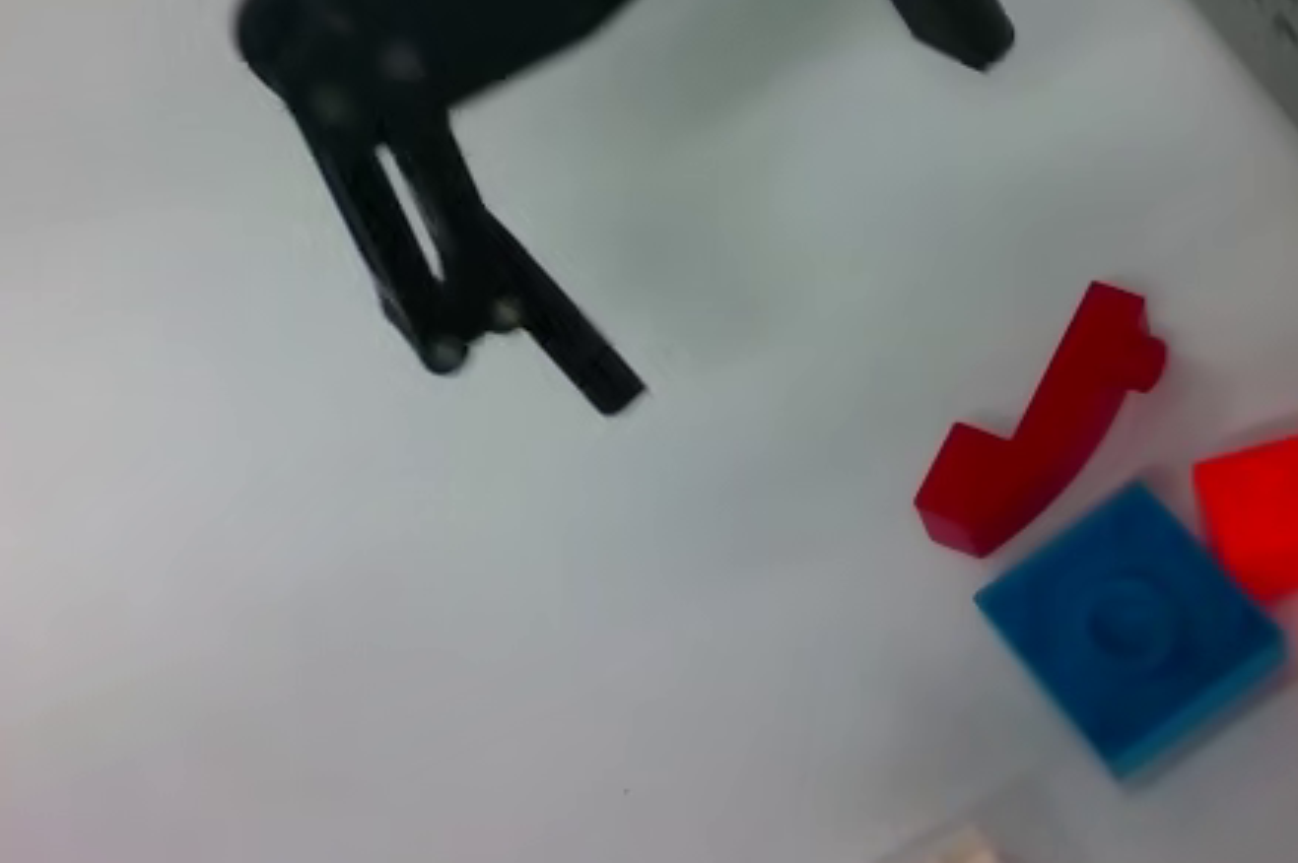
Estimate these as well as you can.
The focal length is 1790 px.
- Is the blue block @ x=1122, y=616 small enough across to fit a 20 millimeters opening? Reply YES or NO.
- NO
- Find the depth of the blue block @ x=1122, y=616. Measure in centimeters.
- 26.4 centimeters
